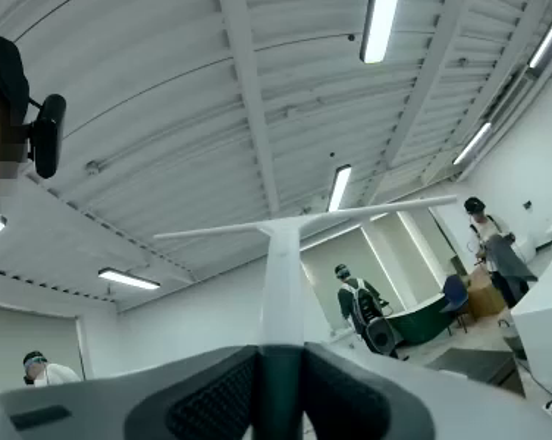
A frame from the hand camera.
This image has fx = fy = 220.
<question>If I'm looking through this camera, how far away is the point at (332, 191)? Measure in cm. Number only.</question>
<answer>272.3</answer>
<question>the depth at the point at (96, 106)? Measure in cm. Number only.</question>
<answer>110.3</answer>
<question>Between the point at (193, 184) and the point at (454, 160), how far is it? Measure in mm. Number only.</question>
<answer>4622</answer>
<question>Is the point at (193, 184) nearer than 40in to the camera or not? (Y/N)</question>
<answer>N</answer>
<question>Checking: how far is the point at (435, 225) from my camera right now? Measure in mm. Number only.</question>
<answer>4312</answer>
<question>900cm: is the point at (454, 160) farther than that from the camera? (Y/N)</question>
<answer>N</answer>
